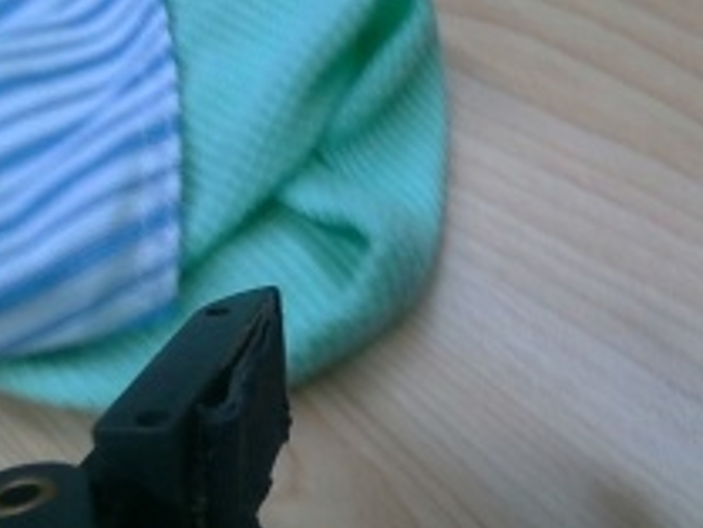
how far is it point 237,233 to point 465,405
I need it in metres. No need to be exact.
0.06 metres
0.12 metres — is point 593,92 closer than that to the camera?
no
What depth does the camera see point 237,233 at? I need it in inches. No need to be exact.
6 inches
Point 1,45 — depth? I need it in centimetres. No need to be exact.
17 centimetres
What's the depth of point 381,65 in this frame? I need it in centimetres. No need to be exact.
15 centimetres
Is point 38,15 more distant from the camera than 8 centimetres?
yes
